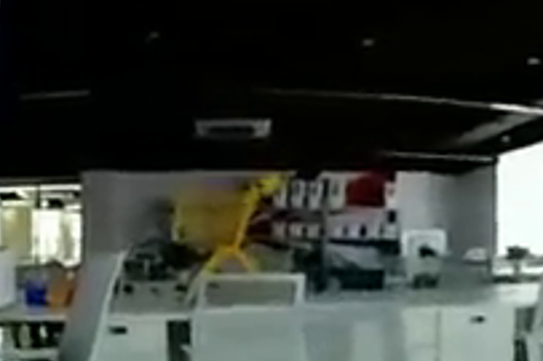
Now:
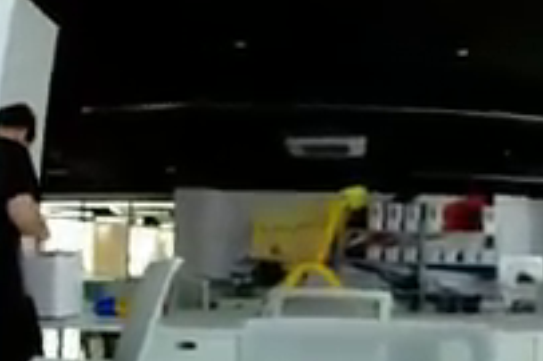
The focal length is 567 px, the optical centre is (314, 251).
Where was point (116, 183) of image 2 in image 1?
[23, 167]
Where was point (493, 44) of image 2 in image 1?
[398, 33]
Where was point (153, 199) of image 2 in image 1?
[59, 182]
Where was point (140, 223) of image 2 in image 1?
[45, 205]
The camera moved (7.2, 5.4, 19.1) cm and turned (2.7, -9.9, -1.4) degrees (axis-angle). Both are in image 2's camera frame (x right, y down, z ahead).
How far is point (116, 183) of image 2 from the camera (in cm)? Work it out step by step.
Match in image 1: (23, 167)
Lens distortion: too large to triangulate
Depth ≈ 531.9 cm
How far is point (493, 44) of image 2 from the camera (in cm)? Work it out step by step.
Match in image 1: (398, 33)
Lens distortion: too large to triangulate
Depth ≈ 373.9 cm
